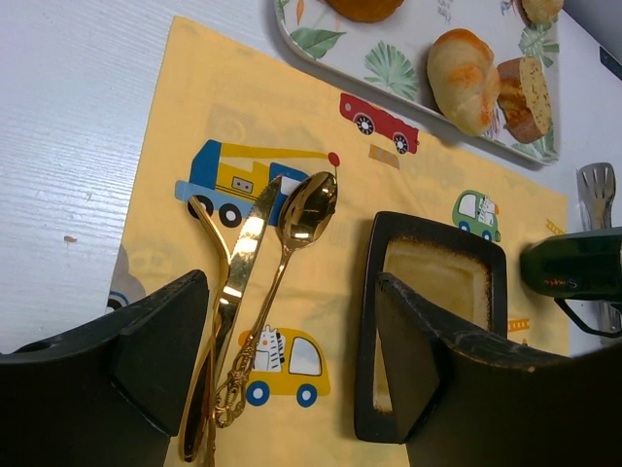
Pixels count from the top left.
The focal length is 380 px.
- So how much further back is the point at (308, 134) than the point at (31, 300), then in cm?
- 10.9 centimeters.
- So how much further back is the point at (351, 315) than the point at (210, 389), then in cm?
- 7.0 centimeters.
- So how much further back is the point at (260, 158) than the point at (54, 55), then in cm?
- 6.5 centimeters.
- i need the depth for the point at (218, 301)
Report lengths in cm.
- 27.6 centimeters.
